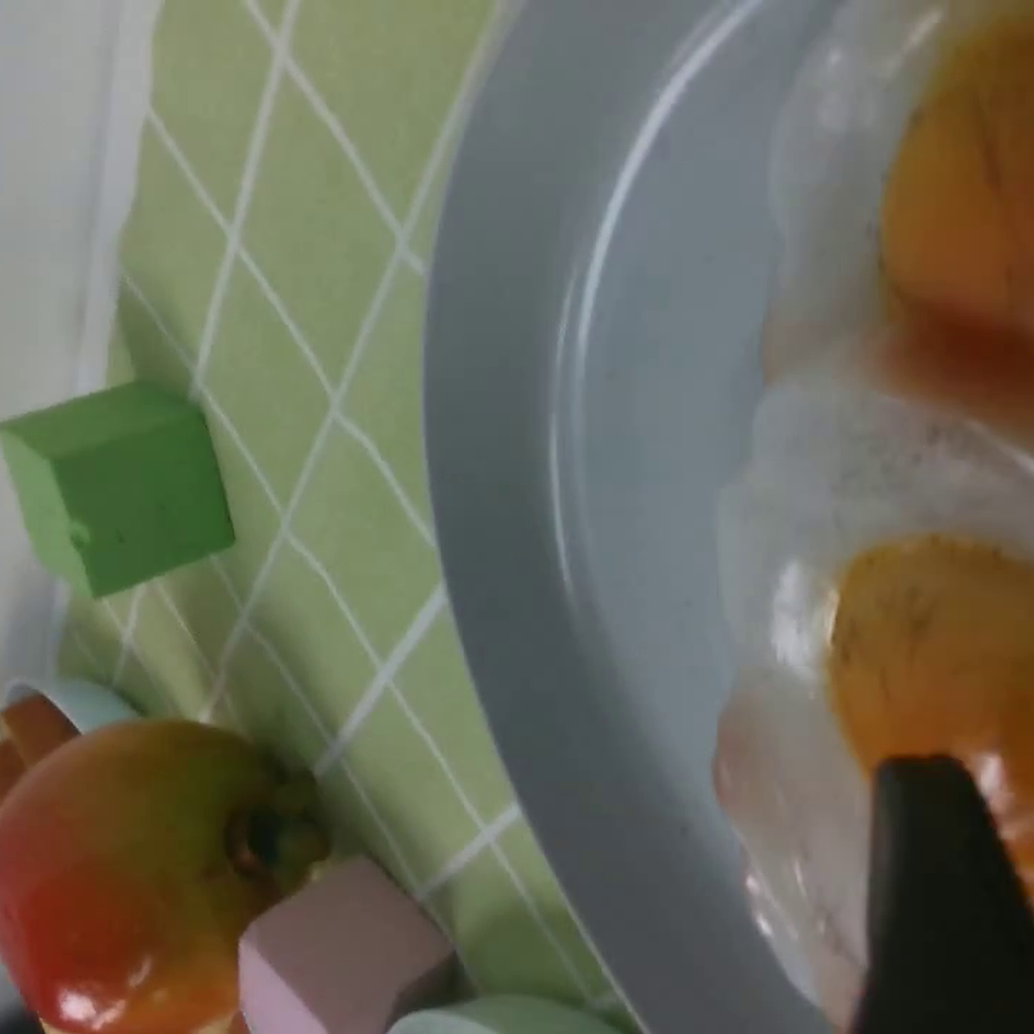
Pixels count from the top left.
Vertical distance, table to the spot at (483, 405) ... 0.6 inches
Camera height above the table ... 4.6 inches
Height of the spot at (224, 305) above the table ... 0.0 inches
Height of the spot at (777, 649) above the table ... 0.7 inches
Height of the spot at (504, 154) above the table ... 0.7 inches
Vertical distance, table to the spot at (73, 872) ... 2.3 inches
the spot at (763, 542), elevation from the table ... 0.7 inches
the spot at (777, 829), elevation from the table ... 0.8 inches
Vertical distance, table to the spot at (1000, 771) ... 0.9 inches
